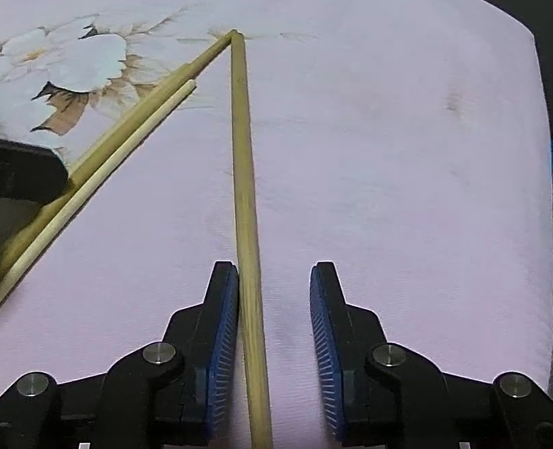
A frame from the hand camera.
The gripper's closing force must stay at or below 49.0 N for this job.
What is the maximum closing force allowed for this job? 49.0 N
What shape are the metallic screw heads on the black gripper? Round
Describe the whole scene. Several thin, yellowish-tan sticks lie on a pale lilac surface, with a white and brown pattern that looks floral at the upper left. Two black gripper fingers reach in from the bottom, and part of another dark object shows at the left edge.
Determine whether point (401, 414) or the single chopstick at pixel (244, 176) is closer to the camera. point (401, 414)
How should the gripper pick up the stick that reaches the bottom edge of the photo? Close the fingers gently across its narrow width and lift it slowly so that it doesn't snap or twist.
